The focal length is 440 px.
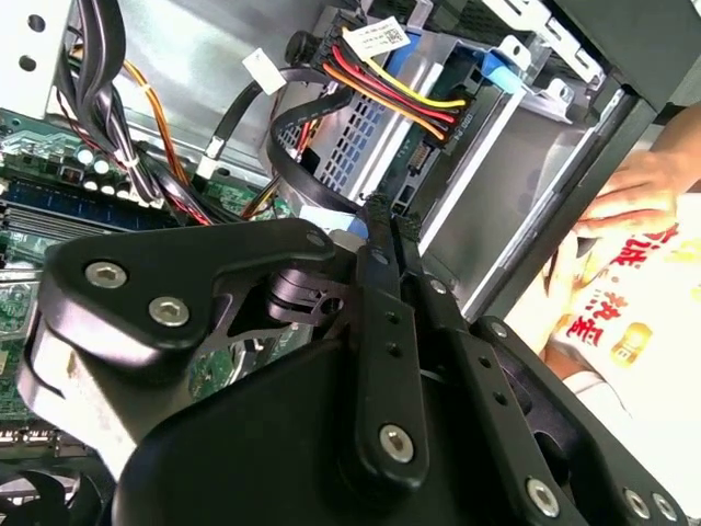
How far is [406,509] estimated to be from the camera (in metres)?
0.062

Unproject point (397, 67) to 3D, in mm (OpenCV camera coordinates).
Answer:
(22, -86, 192)

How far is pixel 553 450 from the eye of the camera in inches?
3.81

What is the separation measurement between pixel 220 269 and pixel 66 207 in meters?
0.207

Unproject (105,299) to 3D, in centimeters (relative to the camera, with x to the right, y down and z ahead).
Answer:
(-3.8, 0.6, 6.7)

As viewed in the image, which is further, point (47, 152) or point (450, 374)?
point (47, 152)

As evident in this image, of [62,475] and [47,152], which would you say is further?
[62,475]

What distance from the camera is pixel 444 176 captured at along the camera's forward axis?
19.5 cm

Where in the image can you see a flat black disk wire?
(278,153)

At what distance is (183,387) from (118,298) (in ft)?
0.059

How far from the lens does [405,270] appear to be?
132mm

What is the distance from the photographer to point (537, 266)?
223mm

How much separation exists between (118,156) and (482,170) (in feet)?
0.657

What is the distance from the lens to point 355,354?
8.0 centimetres

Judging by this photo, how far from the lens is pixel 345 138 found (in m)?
0.214

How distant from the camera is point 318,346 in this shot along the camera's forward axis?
8.6cm

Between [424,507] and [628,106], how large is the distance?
7.93 inches

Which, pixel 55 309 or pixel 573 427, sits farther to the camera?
pixel 573 427
